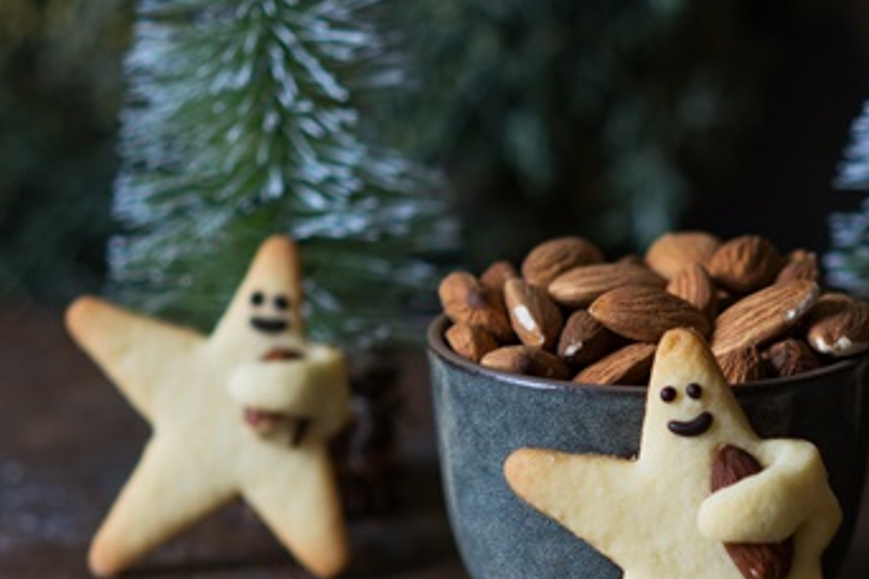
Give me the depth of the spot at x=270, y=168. 0.609 m.
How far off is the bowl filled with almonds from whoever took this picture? 0.539 m.
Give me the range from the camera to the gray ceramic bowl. 0.538 m.
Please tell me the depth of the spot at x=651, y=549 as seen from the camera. 0.526 m.
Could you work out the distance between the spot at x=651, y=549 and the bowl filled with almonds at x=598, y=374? 0.033 m.
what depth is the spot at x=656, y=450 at 0.526 m.
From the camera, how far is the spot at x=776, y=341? 0.547 m.
